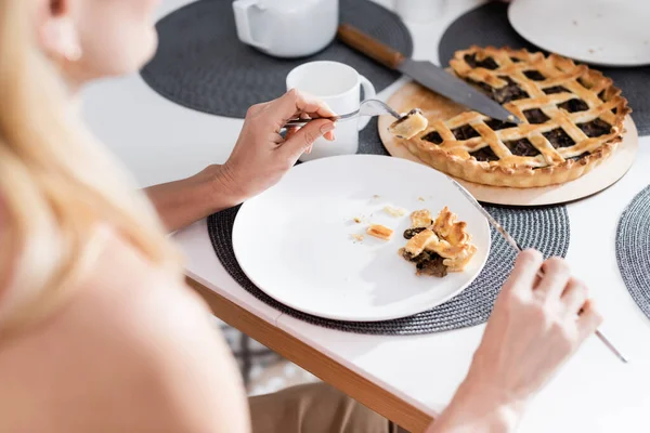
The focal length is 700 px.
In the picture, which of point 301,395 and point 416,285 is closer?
point 416,285

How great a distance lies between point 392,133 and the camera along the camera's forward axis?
1.18 metres

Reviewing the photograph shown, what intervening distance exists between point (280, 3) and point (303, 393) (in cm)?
76

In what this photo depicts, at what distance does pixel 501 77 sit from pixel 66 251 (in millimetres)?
1011

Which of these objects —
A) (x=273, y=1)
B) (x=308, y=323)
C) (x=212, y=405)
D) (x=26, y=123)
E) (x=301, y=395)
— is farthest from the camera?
(x=273, y=1)

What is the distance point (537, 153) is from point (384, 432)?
20.6 inches

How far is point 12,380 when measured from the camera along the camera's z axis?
1.84ft

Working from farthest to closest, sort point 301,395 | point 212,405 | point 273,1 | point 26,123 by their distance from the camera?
1. point 273,1
2. point 301,395
3. point 212,405
4. point 26,123

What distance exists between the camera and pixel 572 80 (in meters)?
1.31

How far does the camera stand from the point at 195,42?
5.17ft

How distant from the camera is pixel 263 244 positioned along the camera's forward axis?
1.02 m

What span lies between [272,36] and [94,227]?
0.98 m

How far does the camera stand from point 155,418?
56 cm

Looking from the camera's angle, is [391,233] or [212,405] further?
[391,233]

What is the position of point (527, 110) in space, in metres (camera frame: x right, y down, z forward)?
(0.36, -0.19, 1.26)

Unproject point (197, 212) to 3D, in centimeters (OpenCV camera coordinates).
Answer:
(-19, -1, 107)

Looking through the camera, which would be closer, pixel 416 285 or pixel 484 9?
pixel 416 285

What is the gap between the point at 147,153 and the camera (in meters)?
1.28

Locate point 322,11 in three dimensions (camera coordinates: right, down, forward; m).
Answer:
(-0.01, -0.42, 1.43)

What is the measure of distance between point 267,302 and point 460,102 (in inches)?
21.4

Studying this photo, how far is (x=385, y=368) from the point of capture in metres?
0.85

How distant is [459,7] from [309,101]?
750 millimetres

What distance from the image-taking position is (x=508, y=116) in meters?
1.22
